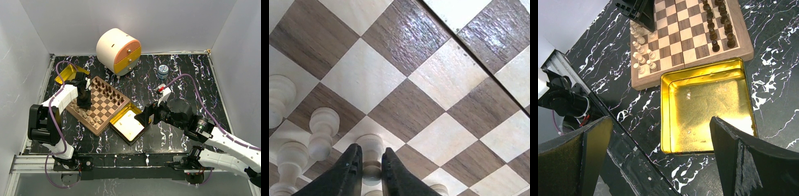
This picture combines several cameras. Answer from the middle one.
Depth estimate for the light tan pawn at (370, 167), please. Answer in mm. No need to be exact.
around 142 mm

Which would the camera see as farther away: the point at (442, 122) or the point at (473, 15)?
the point at (442, 122)

the point at (503, 163) further than 290 mm from cam
(Y/N)
N

Work out how much farther the point at (410, 132) lies from the camera than the point at (333, 80) does. Answer in mm. No need to be exact.
around 23 mm

What's the distance to the point at (290, 119) from the camera position? Answer in mm. No need to be exact.
around 150 mm

the point at (306, 40) further than 74 mm from cam
(Y/N)
Y

